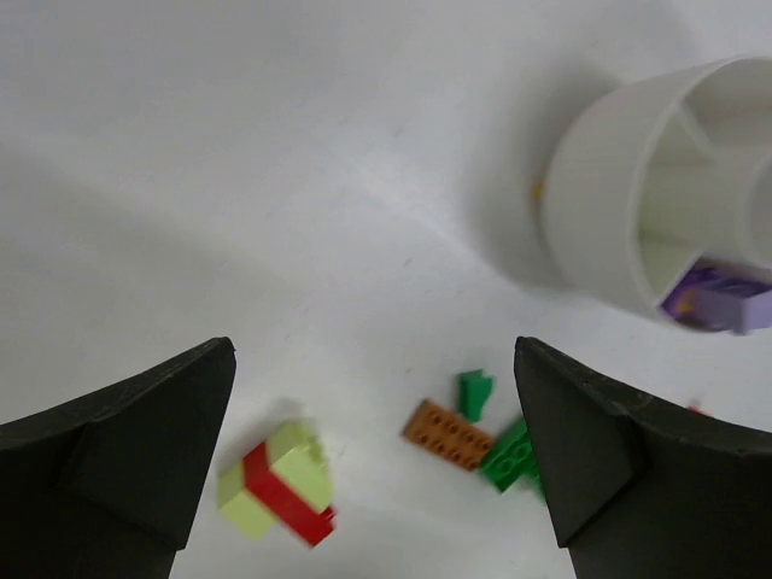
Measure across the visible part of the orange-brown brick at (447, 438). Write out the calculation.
Actual span ≈ 2.9 cm
Edge pixels: (439, 455), (459, 418)
Apparent span = √((459 − 439)² + (455 − 418)²) = 42 px
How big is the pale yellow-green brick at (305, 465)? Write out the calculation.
Actual span ≈ 5.0 cm
Edge pixels: (273, 433), (332, 491)
Apparent span = √((332 − 273)² + (491 − 433)²) = 83 px
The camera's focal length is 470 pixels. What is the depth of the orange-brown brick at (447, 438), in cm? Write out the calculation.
Depth = focal length × actual span ÷ apparent span = 470 × 2.9 ÷ 42 = 32.5 cm
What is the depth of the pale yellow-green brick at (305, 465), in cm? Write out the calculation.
Depth = focal length × actual span ÷ apparent span = 470 × 5.0 ÷ 83 = 28.3 cm
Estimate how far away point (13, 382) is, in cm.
24.5
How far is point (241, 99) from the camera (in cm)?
25.1
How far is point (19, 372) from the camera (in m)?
0.245
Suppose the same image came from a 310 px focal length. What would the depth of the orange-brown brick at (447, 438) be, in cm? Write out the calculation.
Depth = focal length × actual span ÷ apparent span = 310 × 2.9 ÷ 42 = 21.4 cm
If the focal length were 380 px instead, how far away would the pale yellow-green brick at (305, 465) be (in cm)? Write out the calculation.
Depth = focal length × actual span ÷ apparent span = 380 × 5.0 ÷ 83 = 22.9 cm
